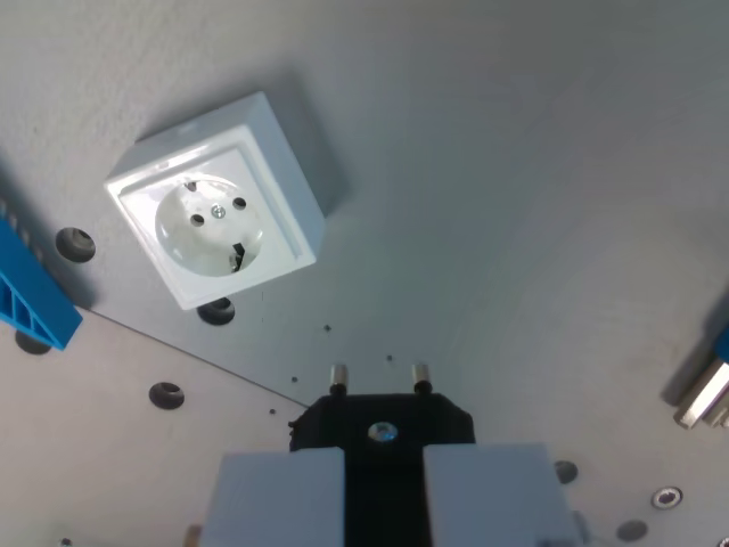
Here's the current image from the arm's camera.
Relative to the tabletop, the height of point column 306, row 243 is 0.047m.
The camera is 0.293m above the tabletop.
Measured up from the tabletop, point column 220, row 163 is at 0.049m.
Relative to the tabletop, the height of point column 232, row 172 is 0.049m.
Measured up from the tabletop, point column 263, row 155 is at 0.045m.
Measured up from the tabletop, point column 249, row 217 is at 0.035m.
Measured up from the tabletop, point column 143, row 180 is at 0.046m.
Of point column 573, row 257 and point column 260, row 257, point column 573, row 257 is lower.
